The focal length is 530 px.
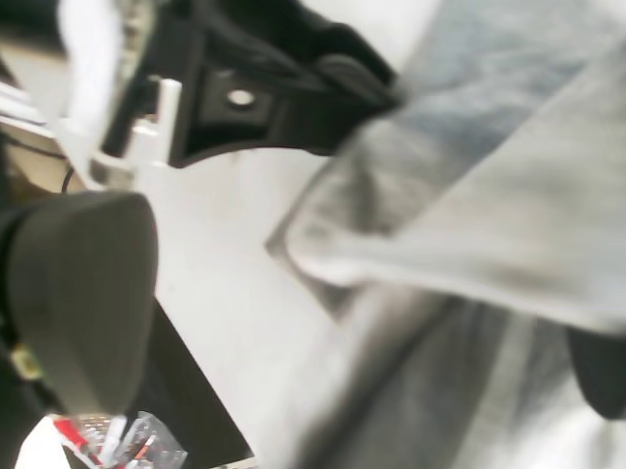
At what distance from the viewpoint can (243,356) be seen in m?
0.252

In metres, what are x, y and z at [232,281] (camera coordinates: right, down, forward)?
(-0.039, 0.023, 0.263)

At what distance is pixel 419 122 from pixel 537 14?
2.40 inches

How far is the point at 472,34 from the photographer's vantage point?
0.208m

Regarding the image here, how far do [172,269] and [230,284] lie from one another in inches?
1.65

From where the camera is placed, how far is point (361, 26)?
0.241m

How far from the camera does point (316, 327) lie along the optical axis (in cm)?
23.3

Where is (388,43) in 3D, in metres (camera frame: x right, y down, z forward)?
(0.033, -0.083, 0.232)

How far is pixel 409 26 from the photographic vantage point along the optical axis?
22.8 centimetres

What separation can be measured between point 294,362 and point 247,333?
3.1 centimetres

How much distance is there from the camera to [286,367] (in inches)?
9.33

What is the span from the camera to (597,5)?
0.617 ft

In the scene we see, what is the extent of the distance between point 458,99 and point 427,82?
0.015m

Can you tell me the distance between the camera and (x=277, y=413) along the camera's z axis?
23.6 cm

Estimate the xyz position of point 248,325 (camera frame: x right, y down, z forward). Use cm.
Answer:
(-3.0, 4.3, 25.3)

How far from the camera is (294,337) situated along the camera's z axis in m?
0.238
